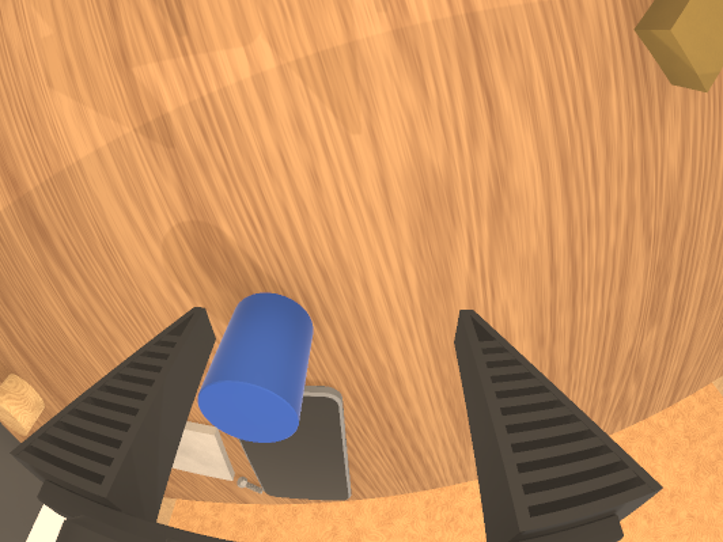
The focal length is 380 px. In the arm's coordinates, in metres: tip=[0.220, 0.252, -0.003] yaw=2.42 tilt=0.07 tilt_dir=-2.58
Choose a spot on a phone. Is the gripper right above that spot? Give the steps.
Phone: pixel (307, 453)
Spot straight below the gripper: (341, 227)
Offset right in the image ≈ -0.033 m
Offset up in the image ≈ -0.171 m
Image right, in the arm's axes = (cos(yaw), sin(yaw)) = (cos(2.42), sin(2.42)) = (-0.751, 0.661)
Image up, in the arm's axes = (-sin(yaw), cos(yaw)) = (-0.661, -0.751)
Move = offset right × image right + offset up × image up = -0.033 × (-0.751, 0.661) + (-0.171) × (-0.661, -0.751) = (0.138, 0.107) m
Target = tip + move = (0.220, 0.252) + (0.138, 0.107) = (0.358, 0.359) m
Distance to move = √(0.138² + 0.107²) = 0.175 m
Lined up (within 0.02 m)? 0.175 ≥ 0.02, so no
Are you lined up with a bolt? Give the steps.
Bolt: pixel (245, 482)
Spot straight below the gripper: (341, 227)
Offset right in the image ≈ -0.097 m
Offset up in the image ≈ -0.240 m
Image right, in the arm's axes = (cos(yaw), sin(yaw)) = (cos(2.42), sin(2.42)) = (-0.751, 0.661)
Image up, in the arm's axes = (-sin(yaw), cos(yaw)) = (-0.661, -0.751)
Move = offset right × image right + offset up × image up = -0.097 × (-0.751, 0.661) + (-0.240) × (-0.661, -0.751) = (0.231, 0.116) m
Target = tip + move = (0.220, 0.252) + (0.231, 0.116) = (0.451, 0.368) m
Distance to move = √(0.231² + 0.116²) = 0.258 m
Lined up (within 0.02 m)? 0.258 ≥ 0.02, so no
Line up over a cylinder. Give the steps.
Cylinder: pixel (260, 370)
Spot straight below the gripper: (341, 227)
Offset right in the image ≈ -0.031 m
Offset up in the image ≈ -0.036 m
Image right, in the arm's axes = (cos(yaw), sin(yaw)) = (cos(2.42), sin(2.42)) = (-0.751, 0.661)
Image up, in the arm's axes = (-sin(yaw), cos(yaw)) = (-0.661, -0.751)
Move = offset right × image right + offset up × image up = -0.031 × (-0.751, 0.661) + (-0.036) × (-0.661, -0.751) = (0.047, 0.007) m
Target = tip + move = (0.220, 0.252) + (0.047, 0.007) = (0.267, 0.259) m
Distance to move = √(0.047² + 0.007²) = 0.048 m
Already lined up (within 0.02 m)? 0.048 ≥ 0.02, so no
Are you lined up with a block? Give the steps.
Block: pixel (701, 11)
Spot straight below the gripper: (341, 227)
Offset right in the image ≈ 0.154 m
Offset up in the image ≈ 0.111 m
Image right, in the arm's axes = (cos(yaw), sin(yaw)) = (cos(2.42), sin(2.42)) = (-0.751, 0.661)
Image up, in the arm's axes = (-sin(yaw), cos(yaw)) = (-0.661, -0.751)
Move = offset right × image right + offset up × image up = 0.154 × (-0.751, 0.661) + 0.111 × (-0.661, -0.751) = (-0.189, 0.018) m
Target = tip + move = (0.220, 0.252) + (-0.189, 0.018) = (0.031, 0.270) m
Distance to move = √((-0.189)² + 0.018²) = 0.190 m
Lined up (within 0.02 m)? 0.190 ≥ 0.02, so no
